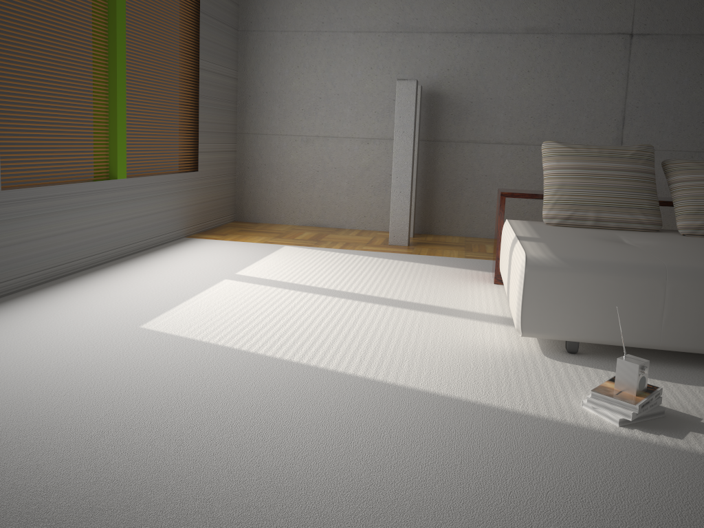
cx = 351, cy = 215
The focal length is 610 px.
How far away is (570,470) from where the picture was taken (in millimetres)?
2017

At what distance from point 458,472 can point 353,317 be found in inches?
67.8

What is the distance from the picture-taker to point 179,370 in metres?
2.74

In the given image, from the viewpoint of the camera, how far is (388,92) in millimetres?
7055

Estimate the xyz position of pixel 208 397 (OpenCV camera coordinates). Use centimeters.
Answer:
(-58, 74, 246)

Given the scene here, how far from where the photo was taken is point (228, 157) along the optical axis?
285 inches

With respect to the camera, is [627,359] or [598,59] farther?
[598,59]

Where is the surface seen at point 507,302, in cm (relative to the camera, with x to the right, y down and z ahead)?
(106, 60, 416)

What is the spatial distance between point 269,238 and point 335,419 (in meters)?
4.16

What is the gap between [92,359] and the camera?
281 centimetres

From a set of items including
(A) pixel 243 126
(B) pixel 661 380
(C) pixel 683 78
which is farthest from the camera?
(A) pixel 243 126

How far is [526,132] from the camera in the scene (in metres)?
6.82

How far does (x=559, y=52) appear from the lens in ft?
21.9

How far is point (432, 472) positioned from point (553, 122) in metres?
5.51

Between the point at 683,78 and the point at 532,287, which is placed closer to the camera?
the point at 532,287

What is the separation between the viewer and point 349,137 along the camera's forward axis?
720 centimetres

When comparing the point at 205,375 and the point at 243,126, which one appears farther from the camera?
the point at 243,126

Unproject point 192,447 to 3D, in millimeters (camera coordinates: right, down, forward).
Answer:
(-543, 788, 2066)

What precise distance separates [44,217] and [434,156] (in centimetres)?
428

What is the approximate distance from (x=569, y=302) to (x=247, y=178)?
5111mm

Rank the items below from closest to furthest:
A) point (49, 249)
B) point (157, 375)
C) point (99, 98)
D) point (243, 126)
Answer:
1. point (157, 375)
2. point (49, 249)
3. point (99, 98)
4. point (243, 126)

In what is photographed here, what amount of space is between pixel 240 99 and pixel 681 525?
257 inches

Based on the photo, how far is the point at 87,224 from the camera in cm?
460
